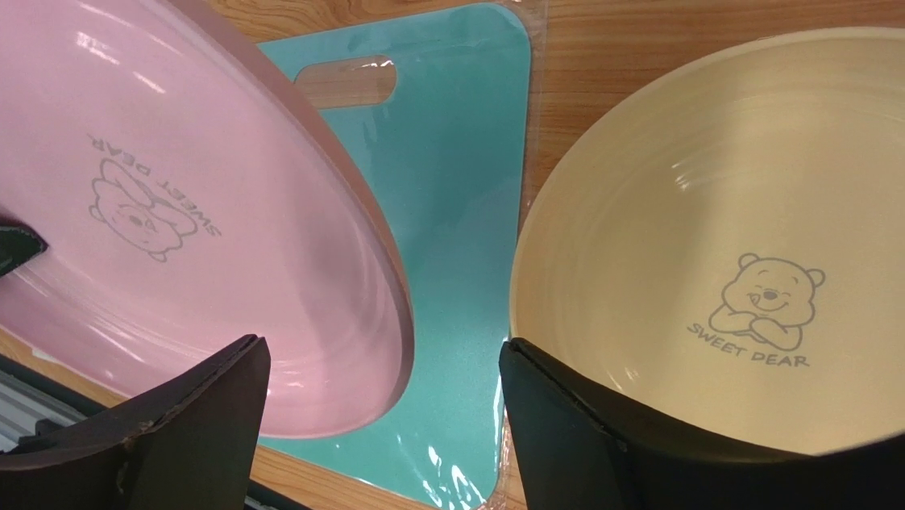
> Tell me which way, left or right, the TCP should go for the teal cutting board near (454, 182).
Right, judging by the image.
> Is the cream-tan plate near (720, 278) on the left or right of the gripper as seen in the photo?
From what I can see, right.
> Where along the depth axis is the teal cutting board near (454, 182), counting from the camera (cm)? No need to be exact.
31 centimetres.
> What's the approach distance from the fingertips to the cream-tan plate near (720, 278) (cm)? No need to be exact.
7 centimetres forward.
